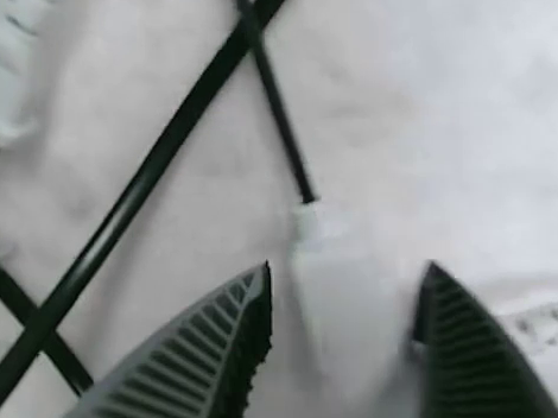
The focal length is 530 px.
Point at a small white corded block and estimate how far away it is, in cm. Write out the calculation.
Position in the image: (541, 328)
Edges: (543, 305), (554, 344)
Size in pixels = √((554 − 543)² + (344 − 305)²) = 41 px
Real size ≈ 1.1 cm
Depth = focal length × real size / size in pixels = 530 × 1.1 / 41 = 14.2 cm
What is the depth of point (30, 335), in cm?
11.2
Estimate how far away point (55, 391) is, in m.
0.148
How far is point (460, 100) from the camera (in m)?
0.124
